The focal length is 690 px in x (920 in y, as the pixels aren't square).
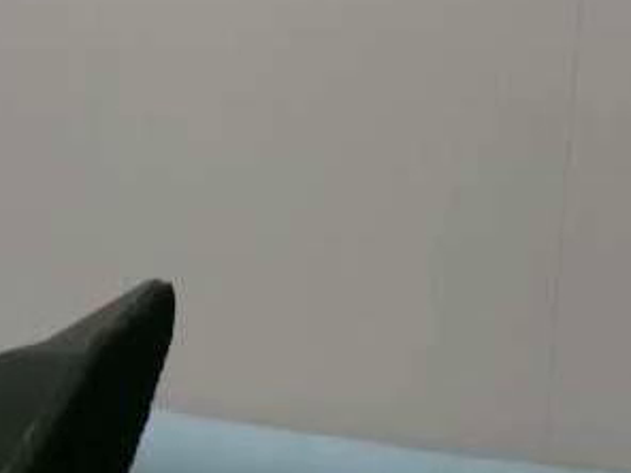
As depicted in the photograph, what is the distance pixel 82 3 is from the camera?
504 mm

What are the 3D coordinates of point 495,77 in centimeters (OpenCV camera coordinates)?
(12.0, -7.8, 45.6)

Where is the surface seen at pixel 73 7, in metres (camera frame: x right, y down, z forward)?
(-0.165, -0.117, 0.506)

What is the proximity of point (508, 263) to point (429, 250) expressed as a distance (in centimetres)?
5.3

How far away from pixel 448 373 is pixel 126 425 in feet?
1.230

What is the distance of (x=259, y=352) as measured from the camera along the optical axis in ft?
1.586

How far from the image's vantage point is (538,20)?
45.1 cm

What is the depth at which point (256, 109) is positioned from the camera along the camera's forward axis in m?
0.483

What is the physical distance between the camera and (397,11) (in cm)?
46.6

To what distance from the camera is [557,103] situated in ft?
1.472

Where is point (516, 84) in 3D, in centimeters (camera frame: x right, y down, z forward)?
(13.4, -7.5, 45.4)

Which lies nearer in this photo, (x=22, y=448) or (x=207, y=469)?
(x=22, y=448)

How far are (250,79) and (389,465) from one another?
0.733 ft

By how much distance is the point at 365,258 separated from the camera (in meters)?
0.470

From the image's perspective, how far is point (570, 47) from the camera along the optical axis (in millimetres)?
447

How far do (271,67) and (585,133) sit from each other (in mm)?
212

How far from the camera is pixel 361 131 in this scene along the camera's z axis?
1.546 feet

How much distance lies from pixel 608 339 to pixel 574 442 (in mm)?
57

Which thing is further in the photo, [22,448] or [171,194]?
[171,194]

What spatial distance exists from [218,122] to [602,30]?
260 millimetres

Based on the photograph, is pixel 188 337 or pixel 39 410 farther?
pixel 188 337
